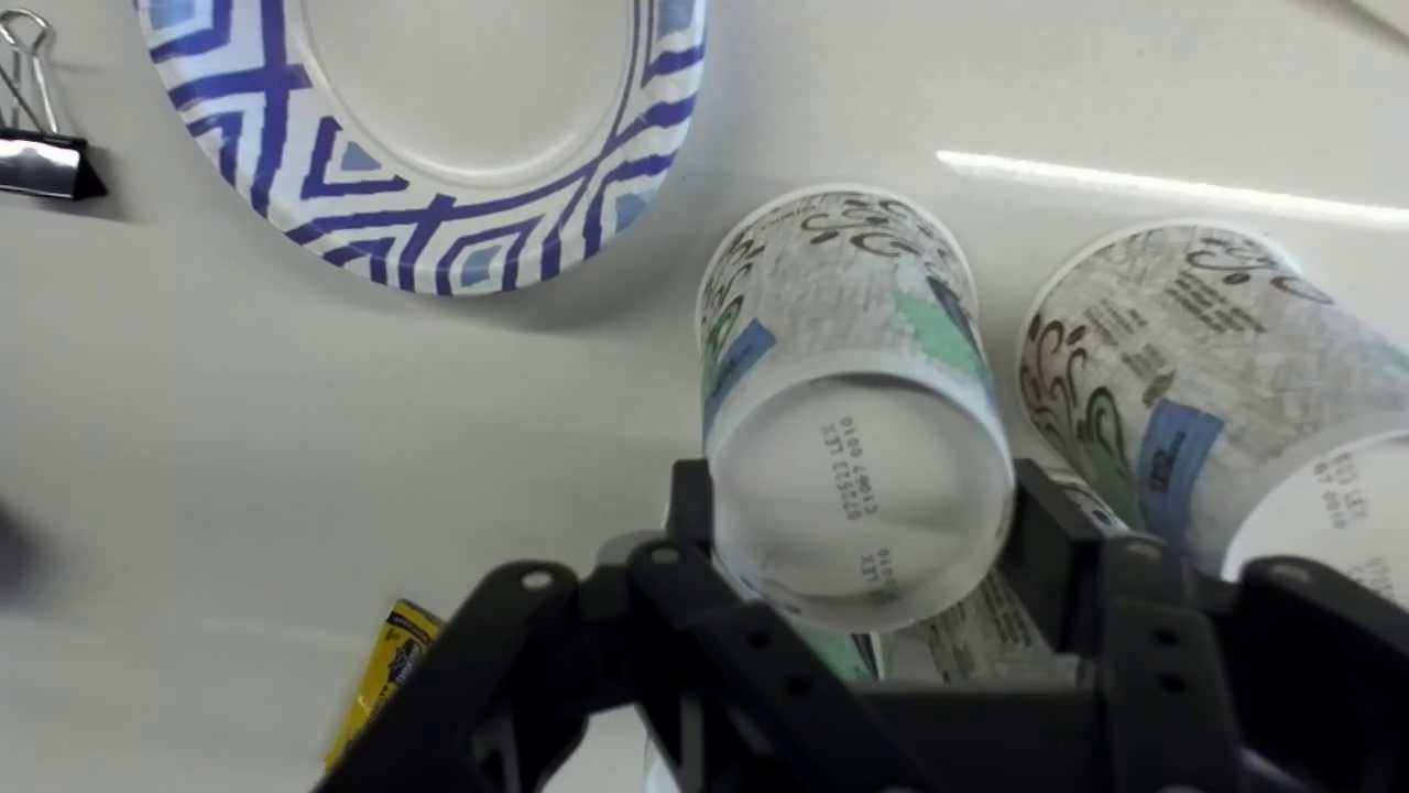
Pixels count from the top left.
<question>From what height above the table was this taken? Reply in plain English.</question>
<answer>It's 24.8 centimetres up.</answer>
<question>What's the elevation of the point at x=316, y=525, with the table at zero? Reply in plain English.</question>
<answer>Its height is 0.0 centimetres.</answer>
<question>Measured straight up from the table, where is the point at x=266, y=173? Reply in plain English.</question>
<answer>Its height is 3.3 centimetres.</answer>
